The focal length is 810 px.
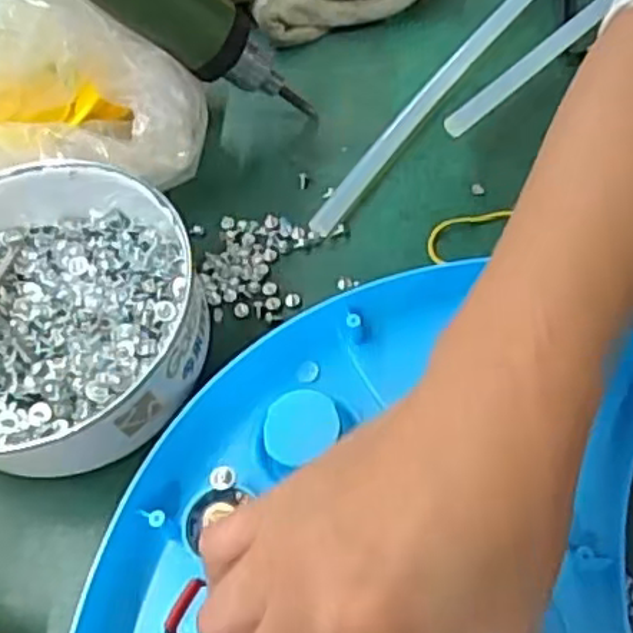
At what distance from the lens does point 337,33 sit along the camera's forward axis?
0.485 metres

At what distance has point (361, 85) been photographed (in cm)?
47.0

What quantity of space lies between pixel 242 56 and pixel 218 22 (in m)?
0.025

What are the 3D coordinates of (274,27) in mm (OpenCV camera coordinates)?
(-24, -171, 478)

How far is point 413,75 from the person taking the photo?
0.462 metres

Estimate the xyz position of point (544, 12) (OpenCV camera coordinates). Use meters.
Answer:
(0.141, -0.188, 0.485)

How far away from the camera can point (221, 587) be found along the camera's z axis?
0.258 metres

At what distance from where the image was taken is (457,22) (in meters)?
0.481

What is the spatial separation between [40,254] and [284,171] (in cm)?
13.4

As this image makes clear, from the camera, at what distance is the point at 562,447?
8.72 inches

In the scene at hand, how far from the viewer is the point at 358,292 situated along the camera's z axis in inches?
13.55

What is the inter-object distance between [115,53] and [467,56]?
7.74 inches

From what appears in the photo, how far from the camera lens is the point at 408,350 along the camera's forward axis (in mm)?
354

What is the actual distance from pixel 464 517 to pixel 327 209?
240 mm

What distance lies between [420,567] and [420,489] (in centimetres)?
2.0

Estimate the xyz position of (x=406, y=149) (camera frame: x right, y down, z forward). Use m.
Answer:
(0.050, -0.091, 0.438)

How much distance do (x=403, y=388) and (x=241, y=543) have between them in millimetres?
119

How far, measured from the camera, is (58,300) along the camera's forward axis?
0.404m
